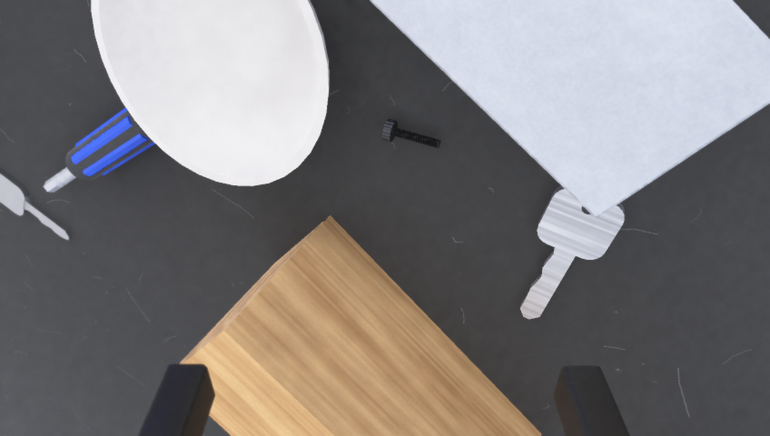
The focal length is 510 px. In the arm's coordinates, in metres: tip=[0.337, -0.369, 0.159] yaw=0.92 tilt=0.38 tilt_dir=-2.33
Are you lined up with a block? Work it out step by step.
Block: at (343, 356)
Spot straight below the gripper: (486, 172)
Offset right in the image ~ -0.032 m
Offset up in the image ~ -0.053 m
Image right, in the arm's axes = (cos(yaw), sin(yaw)) = (cos(0.92), sin(0.92)) = (0.606, 0.796)
Image up, in the arm's axes = (-sin(yaw), cos(yaw)) = (-0.796, 0.606)
Move = offset right * image right + offset up * image up = -0.032 * (0.606, 0.796) + (-0.053) * (-0.796, 0.606) = (0.023, -0.058) m
Goal = tip + move = (0.337, -0.369) + (0.023, -0.058) = (0.360, -0.427) m
Distance to move = sqrt(0.023**2 + (-0.058)**2) = 0.062 m
Lined up (within 0.02 m)? 0.062 >= 0.02, so no
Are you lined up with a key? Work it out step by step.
Key: at (568, 242)
Spot straight below the gripper: (486, 172)
Offset right in the image ~ 0.030 m
Offset up in the image ~ -0.018 m
Image right, in the arm's axes = (cos(yaw), sin(yaw)) = (cos(0.92), sin(0.92)) = (0.606, 0.796)
Image up, in the arm's axes = (-sin(yaw), cos(yaw)) = (-0.796, 0.606)
Move = offset right * image right + offset up * image up = 0.030 * (0.606, 0.796) + (-0.018) * (-0.796, 0.606) = (0.033, 0.013) m
Goal = tip + move = (0.337, -0.369) + (0.033, 0.013) = (0.370, -0.356) m
Distance to move = sqrt(0.033**2 + 0.013**2) = 0.035 m
Lined up (within 0.02 m)? 0.035 >= 0.02, so no
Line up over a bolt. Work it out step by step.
Bolt: at (409, 135)
Spot straight below the gripper: (486, 172)
Offset right in the image ~ -0.025 m
Offset up in the image ~ 0.010 m
Image right, in the arm's axes = (cos(yaw), sin(yaw)) = (cos(0.92), sin(0.92)) = (0.606, 0.796)
Image up, in the arm's axes = (-sin(yaw), cos(yaw)) = (-0.796, 0.606)
Move = offset right * image right + offset up * image up = -0.025 * (0.606, 0.796) + 0.010 * (-0.796, 0.606) = (-0.023, -0.014) m
Goal = tip + move = (0.337, -0.369) + (-0.023, -0.014) = (0.314, -0.383) m
Distance to move = sqrt((-0.023)**2 + (-0.014)**2) = 0.027 m
Lined up before the move (within 0.02 m)? 0.027 >= 0.02, so no
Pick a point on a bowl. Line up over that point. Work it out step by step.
Bowl: at (220, 81)
Spot straight below the gripper: (486, 172)
Offset right in the image ~ -0.097 m
Offset up in the image ~ 0.019 m
Image right, in the arm's axes = (cos(yaw), sin(yaw)) = (cos(0.92), sin(0.92)) = (0.606, 0.796)
Image up, in the arm's axes = (-sin(yaw), cos(yaw)) = (-0.796, 0.606)
Move = offset right * image right + offset up * image up = -0.097 * (0.606, 0.796) + 0.019 * (-0.796, 0.606) = (-0.074, -0.066) m
Goal = tip + move = (0.337, -0.369) + (-0.074, -0.066) = (0.263, -0.435) m
Distance to move = sqrt((-0.074)**2 + (-0.066)**2) = 0.099 m
Lined up before the move (within 0.02 m)? 0.099 >= 0.02, so no
